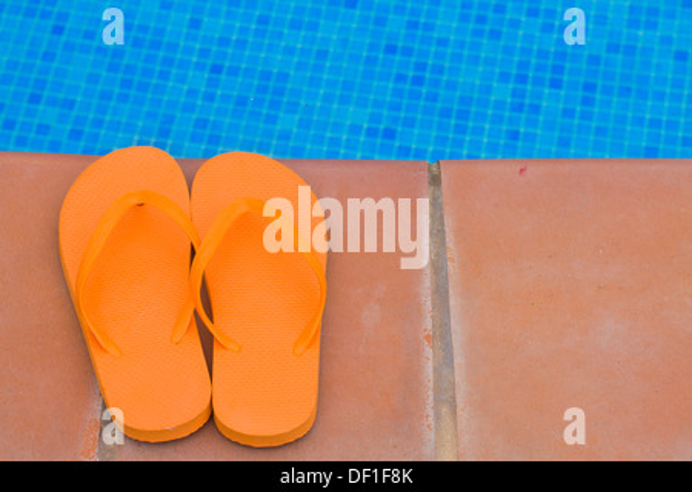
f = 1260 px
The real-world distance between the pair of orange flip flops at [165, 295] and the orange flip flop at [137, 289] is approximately 23 millimetres.
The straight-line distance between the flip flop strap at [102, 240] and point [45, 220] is 109 millimetres.
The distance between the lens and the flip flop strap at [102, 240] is 1001 millimetres.
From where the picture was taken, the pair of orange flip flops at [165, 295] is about 1048 millimetres away.
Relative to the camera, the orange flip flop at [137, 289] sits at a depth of 1048 millimetres.
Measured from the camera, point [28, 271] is 1060 millimetres away.
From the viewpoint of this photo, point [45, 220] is 1086 millimetres away.
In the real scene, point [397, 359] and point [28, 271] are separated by 318 millimetres, point to point.
